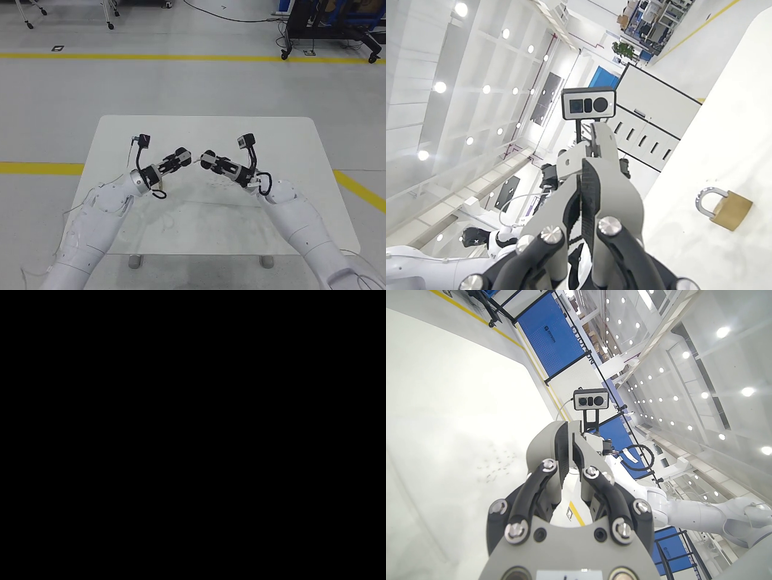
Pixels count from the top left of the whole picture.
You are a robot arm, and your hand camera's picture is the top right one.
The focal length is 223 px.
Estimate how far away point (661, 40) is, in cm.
520.5
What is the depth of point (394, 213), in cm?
397.2
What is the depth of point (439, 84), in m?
3.662
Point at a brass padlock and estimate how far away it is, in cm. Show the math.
Pixel: (730, 210)
Endpoints: (713, 222), (729, 191)
Size in the image = √((729 − 713)² + (222 − 191)²) = 35 px
Actual size ≈ 4.4 cm
Depth = focal length × actual size / size in the image = 223 × 4.4 / 35 = 28.0 cm
